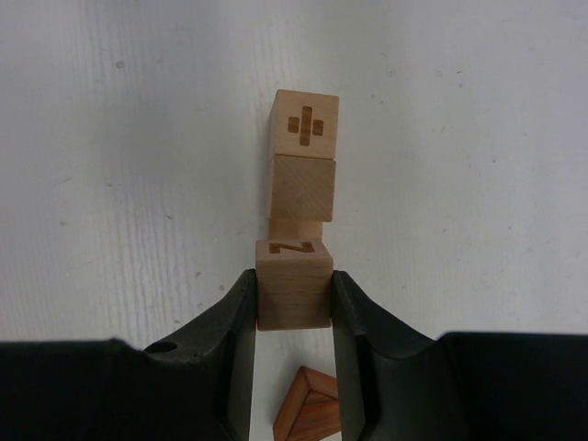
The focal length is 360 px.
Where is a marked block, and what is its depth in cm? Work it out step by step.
Location: (292, 268)
Opposite edges: (293, 240), (295, 328)
Span in pixels = sqrt((295 - 293)**2 + (328 - 240)**2) = 88 px
True span ~ 3.7 cm
Distance from the camera = focal length * true span / span in pixels = 360 * 3.7 / 88 = 15.1 cm
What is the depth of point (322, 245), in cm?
15.7
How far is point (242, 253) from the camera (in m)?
0.207
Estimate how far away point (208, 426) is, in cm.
7.0
